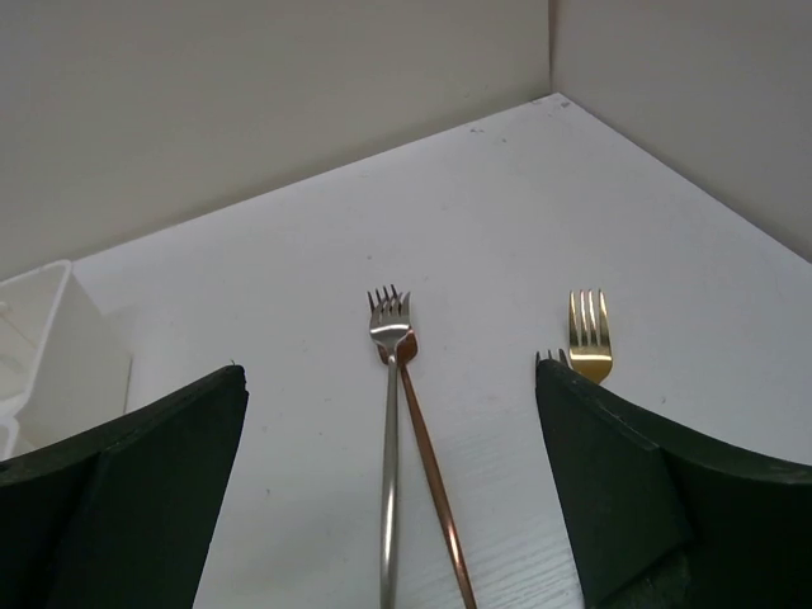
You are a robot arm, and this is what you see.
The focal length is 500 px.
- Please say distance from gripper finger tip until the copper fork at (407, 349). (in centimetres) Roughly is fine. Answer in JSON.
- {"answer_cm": 18}
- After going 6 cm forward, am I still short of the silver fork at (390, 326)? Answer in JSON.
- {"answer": true}
